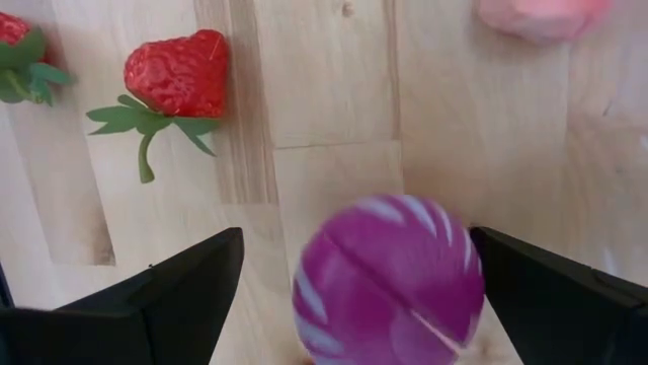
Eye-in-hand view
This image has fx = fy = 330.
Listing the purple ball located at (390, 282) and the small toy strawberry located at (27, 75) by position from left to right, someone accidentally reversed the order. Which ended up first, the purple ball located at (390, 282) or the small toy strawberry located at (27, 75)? The purple ball.
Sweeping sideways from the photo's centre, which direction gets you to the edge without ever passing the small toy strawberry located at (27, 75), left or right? Right.
